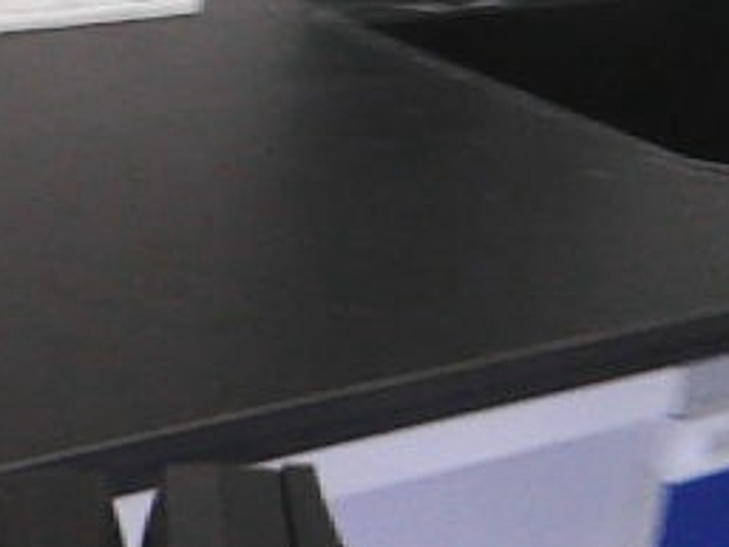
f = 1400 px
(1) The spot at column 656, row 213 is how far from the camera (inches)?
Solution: 29.0 in
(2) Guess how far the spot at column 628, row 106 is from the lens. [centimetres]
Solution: 127.4 cm
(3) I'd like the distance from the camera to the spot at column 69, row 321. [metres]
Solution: 0.562 m
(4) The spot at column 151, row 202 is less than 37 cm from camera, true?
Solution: No
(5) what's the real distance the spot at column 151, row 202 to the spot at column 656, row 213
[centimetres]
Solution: 25.2 cm
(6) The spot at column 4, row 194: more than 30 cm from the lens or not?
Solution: Yes
